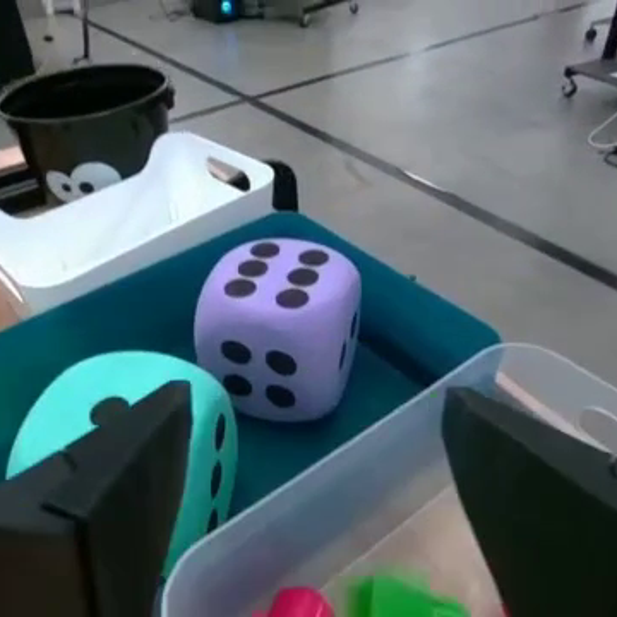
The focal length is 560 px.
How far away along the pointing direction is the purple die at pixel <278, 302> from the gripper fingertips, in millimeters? approximately 169 mm
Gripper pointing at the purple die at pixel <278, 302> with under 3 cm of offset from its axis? no
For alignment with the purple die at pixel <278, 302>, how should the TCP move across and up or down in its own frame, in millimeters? left by 5 mm, down by 40 mm
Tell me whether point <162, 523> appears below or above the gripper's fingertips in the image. below
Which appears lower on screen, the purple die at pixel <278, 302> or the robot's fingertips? the robot's fingertips
